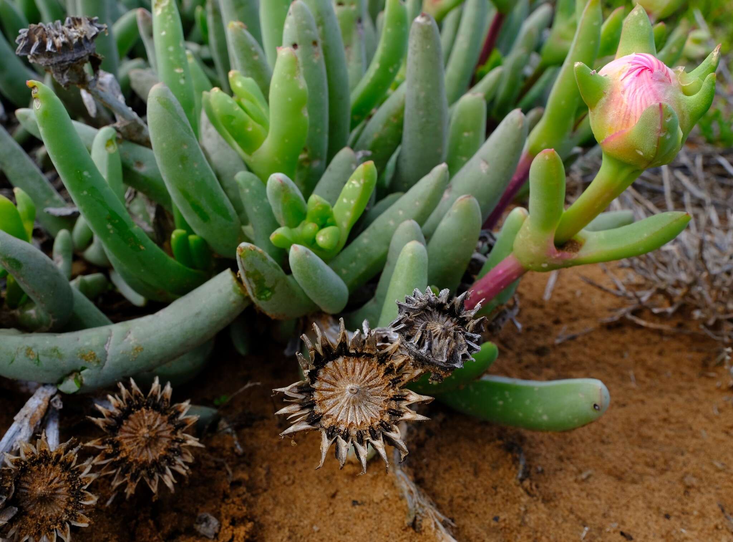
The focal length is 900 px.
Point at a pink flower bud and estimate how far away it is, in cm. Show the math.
Location: (645, 106)
Edges: (589, 115), (714, 93)
Size in the image = √((714 - 589)² + (115 - 93)²) = 127 px
Real size ≈ 2.5 cm
Distance from the camera = focal length × real size / size in the image = 900 × 2.5 / 127 = 17.7 cm
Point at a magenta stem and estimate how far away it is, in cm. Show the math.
Location: (511, 190)
Edges: (488, 229), (531, 155)
Size in the image = √((531 - 488)² + (229 - 155)²) = 86 px
Real size ≈ 2.5 cm
Distance from the camera = focal length × real size / size in the image = 900 × 2.5 / 86 = 26.2 cm
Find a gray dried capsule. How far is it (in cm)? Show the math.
Location: (353, 395)
Edges: (298, 361), (426, 419)
Size in the image = √((426 - 298)² + (419 - 361)²) = 141 px
Real size ≈ 2.7 cm
Distance from the camera = focal length × real size / size in the image = 900 × 2.7 / 141 = 17.2 cm
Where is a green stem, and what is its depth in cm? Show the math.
Location: (595, 197)
Edges: (555, 243), (627, 164)
Size in the image = √((627 - 555)² + (243 - 164)²) = 107 px
Real size ≈ 2.3 cm
Distance from the camera = focal length × real size / size in the image = 900 × 2.3 / 107 = 19.3 cm
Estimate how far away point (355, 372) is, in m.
0.177
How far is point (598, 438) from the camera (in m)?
0.248
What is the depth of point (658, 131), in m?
0.171
